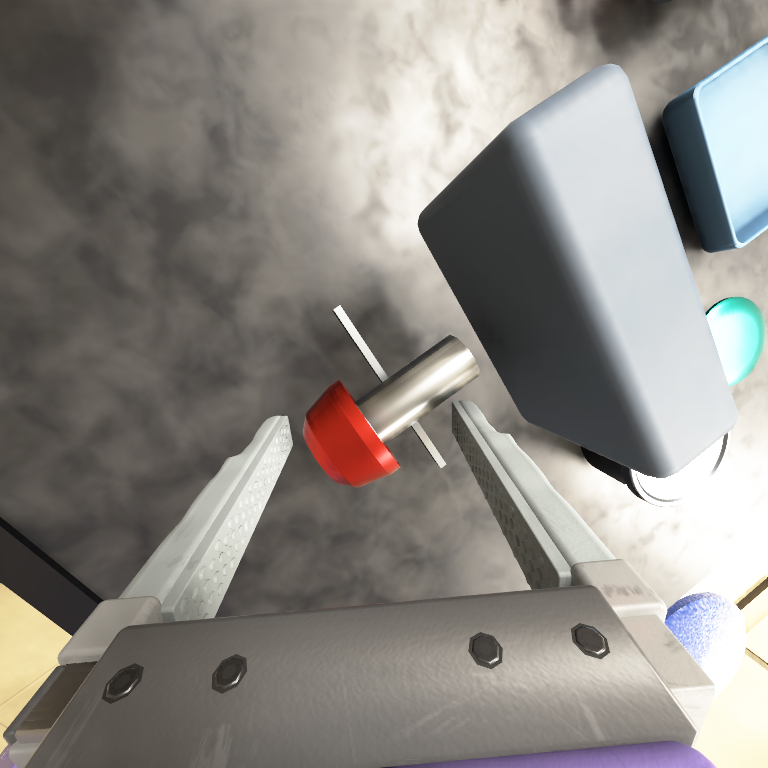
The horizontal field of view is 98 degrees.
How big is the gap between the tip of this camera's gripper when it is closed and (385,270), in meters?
0.14

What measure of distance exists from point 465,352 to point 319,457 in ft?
0.27

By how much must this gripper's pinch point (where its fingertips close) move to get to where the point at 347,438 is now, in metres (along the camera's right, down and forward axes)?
(-0.009, 0.003, -0.029)

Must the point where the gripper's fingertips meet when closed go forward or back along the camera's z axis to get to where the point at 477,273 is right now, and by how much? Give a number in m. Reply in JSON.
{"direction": "back", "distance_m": 0.021}

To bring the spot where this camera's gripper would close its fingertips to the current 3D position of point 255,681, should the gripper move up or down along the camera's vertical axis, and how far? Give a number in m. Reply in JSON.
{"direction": "down", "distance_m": 0.022}

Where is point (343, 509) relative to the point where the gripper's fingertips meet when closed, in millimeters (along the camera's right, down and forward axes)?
(-29, 89, 121)

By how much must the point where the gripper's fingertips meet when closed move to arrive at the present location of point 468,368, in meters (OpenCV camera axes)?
(0.046, -0.027, -0.011)

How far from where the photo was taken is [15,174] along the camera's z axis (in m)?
0.20

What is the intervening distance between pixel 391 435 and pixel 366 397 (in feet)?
0.07

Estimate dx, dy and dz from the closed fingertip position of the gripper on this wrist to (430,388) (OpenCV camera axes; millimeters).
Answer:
(28, -18, -14)

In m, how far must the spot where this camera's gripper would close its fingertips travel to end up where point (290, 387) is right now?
0.12

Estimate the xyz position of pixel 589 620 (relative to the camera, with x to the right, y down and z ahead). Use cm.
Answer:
(3.1, 3.6, 5.1)

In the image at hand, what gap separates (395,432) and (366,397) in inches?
0.85

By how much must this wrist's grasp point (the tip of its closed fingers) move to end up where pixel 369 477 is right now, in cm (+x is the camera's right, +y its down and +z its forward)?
(0.0, 2.2, -2.0)

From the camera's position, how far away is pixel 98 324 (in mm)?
224

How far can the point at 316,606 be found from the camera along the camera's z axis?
299mm

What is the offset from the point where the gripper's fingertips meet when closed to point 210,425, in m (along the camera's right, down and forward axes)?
(-0.126, 0.012, 0.085)

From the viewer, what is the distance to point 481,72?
9.81 inches

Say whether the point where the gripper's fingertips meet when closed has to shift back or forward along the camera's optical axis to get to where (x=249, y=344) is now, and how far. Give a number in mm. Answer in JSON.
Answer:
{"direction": "forward", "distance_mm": 81}

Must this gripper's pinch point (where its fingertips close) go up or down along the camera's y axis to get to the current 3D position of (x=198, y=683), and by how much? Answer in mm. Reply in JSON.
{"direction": "down", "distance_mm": 22}
